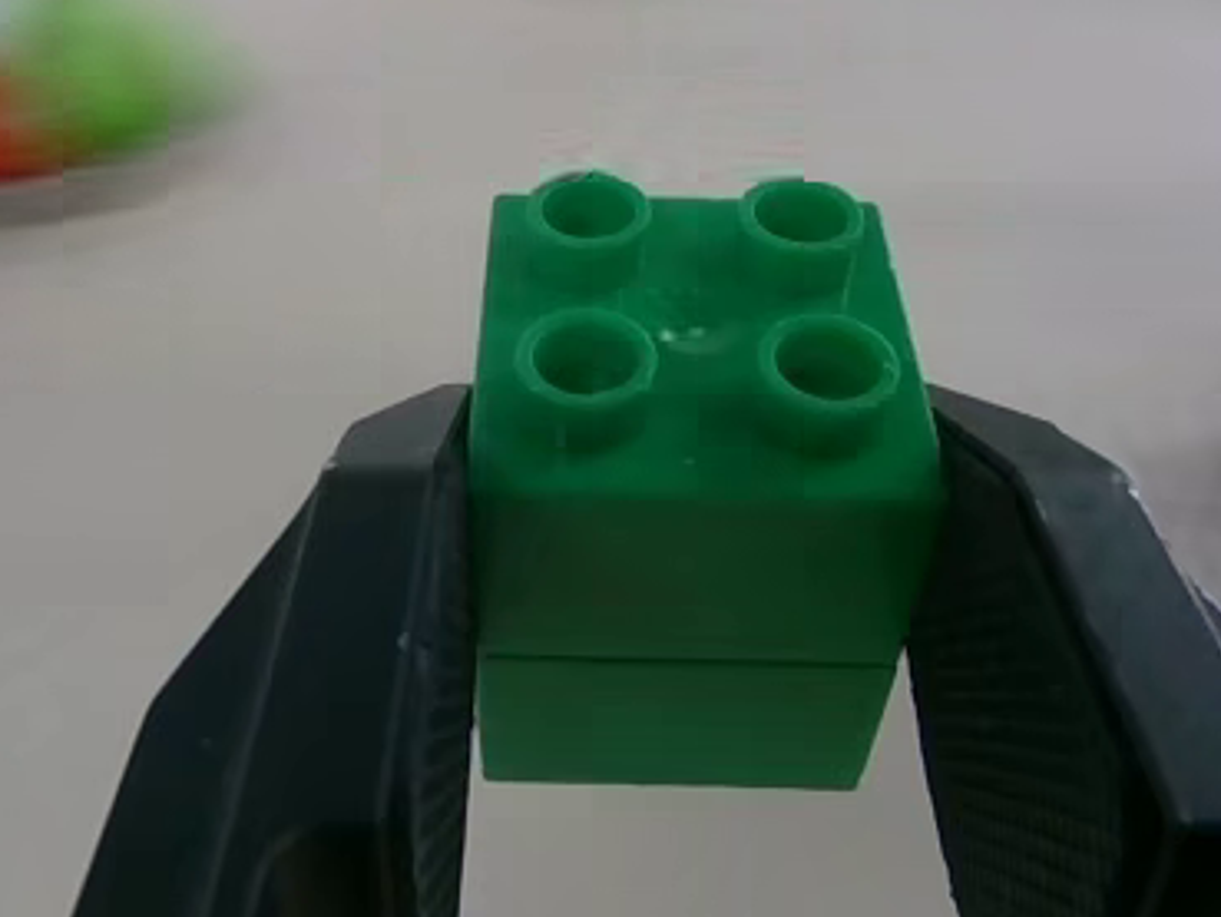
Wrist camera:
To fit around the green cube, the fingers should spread three centimetres.
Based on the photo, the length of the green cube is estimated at five centimetres.
